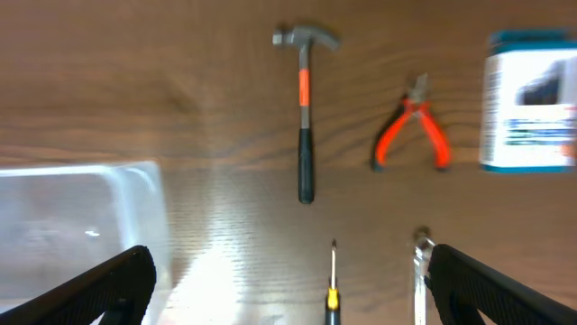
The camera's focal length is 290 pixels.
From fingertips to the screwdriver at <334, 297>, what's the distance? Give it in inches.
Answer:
10.8
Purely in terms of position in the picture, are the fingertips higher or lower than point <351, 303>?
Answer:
higher
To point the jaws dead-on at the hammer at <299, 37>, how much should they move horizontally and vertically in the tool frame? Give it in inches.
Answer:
0.5 to the right, 2.5 up
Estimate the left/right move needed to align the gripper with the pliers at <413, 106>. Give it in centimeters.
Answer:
13.2 to the right
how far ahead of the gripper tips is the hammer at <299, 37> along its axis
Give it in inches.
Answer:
9.8
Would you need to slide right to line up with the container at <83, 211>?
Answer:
nope
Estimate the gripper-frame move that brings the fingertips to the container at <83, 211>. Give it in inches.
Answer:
9.1 to the left, 4.6 down, 8.0 forward
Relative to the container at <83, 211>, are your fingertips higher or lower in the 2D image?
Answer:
lower
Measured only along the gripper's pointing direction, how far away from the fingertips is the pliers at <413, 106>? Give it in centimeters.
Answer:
23.0
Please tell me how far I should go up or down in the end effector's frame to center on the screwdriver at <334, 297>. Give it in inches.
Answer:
8.2 down
